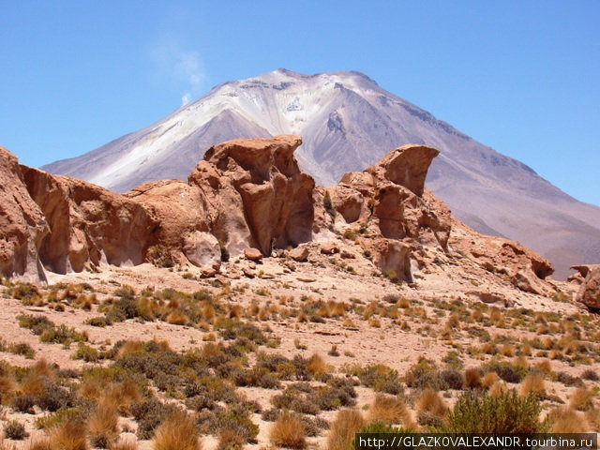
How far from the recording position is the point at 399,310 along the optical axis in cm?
2361

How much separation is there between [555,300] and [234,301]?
2130cm

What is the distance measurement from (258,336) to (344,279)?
1297 cm

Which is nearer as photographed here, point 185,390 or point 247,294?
point 185,390

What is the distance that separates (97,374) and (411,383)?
557 cm

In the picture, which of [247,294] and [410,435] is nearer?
[410,435]

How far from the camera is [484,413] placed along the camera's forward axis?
684 cm

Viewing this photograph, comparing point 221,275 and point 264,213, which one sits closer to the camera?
point 221,275

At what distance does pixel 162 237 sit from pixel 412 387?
1489 centimetres

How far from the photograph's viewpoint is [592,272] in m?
32.5

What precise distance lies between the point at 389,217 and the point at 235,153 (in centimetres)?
1017

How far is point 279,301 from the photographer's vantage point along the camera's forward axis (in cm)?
2191

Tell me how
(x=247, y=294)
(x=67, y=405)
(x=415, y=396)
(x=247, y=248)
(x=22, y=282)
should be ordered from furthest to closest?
(x=247, y=248)
(x=247, y=294)
(x=22, y=282)
(x=415, y=396)
(x=67, y=405)

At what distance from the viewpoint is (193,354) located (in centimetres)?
1202

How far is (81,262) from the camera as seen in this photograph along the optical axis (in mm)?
20859

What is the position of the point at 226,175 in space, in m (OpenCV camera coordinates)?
(-3.29, -2.20, 28.58)

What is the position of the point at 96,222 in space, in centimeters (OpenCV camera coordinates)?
(-713, -8, 2238)

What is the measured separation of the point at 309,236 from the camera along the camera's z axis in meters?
31.8

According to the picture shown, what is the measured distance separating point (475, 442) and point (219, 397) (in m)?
4.33

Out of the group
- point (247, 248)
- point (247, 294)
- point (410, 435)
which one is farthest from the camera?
point (247, 248)

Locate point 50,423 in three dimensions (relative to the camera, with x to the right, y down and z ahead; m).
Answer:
(-2.96, 2.35, 7.58)

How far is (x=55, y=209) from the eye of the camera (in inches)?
792

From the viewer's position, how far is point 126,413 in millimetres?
8539
